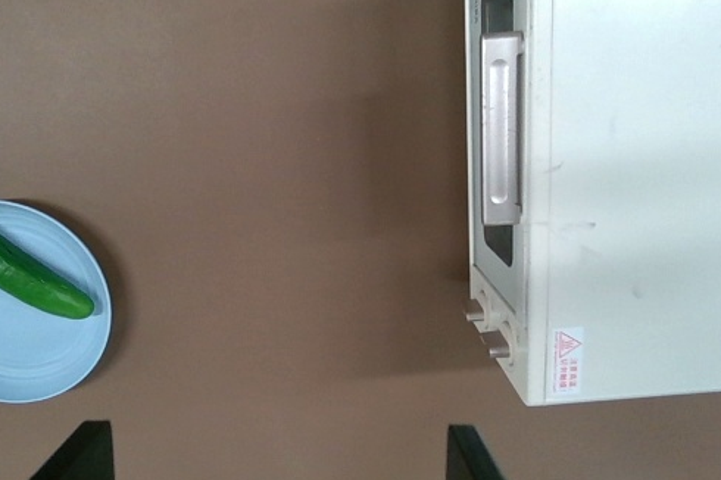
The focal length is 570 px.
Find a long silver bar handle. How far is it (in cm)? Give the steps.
Location: (501, 49)
Edge pixels: (499, 224), (501, 33)
Size in the image = sqrt((501 - 499)^2 + (224 - 33)^2) = 191 px
Actual size: about 13.3 cm
Distance = focal length * actual size / size in the image = 570 * 13.3 / 191 = 39.7 cm
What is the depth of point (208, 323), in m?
0.628
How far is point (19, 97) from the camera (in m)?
0.560
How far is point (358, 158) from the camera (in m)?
0.588
